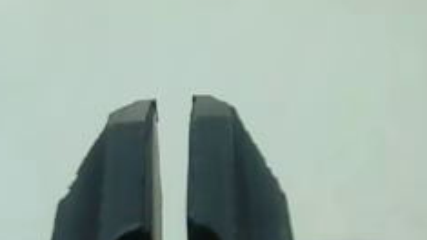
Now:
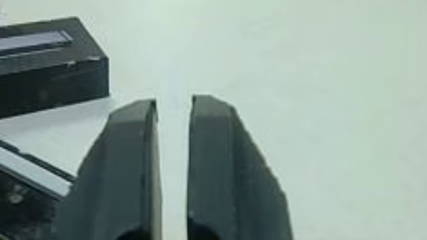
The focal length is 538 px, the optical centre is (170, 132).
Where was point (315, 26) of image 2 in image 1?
[143, 2]
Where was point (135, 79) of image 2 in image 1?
out of view
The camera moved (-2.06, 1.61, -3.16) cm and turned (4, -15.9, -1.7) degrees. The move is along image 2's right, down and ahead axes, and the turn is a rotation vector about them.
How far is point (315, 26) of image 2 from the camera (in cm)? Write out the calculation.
Match in image 1: (143, 2)
Lens distortion: small
With the camera's turn undone = (143, 2) rotated by (-4, 15.9, 1.7) degrees = (297, 40)
Parallax in x = 297 - 315 = -18 px
Pixels from centre = 297 - 170 = 127 px
Depth = (focal length * move right - pixels from centre * move ahead) / parallax = (538 * (-2.06) - 127 * (-3.16)) / (-18) = (-1108.28 - (-401.32)) / (-18) = -706.96 / (-18) = 39.3 cm
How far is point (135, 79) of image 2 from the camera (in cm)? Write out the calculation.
Match in image 1: out of view, so can't triangulate
Depth by eye ≈ 31.8 cm
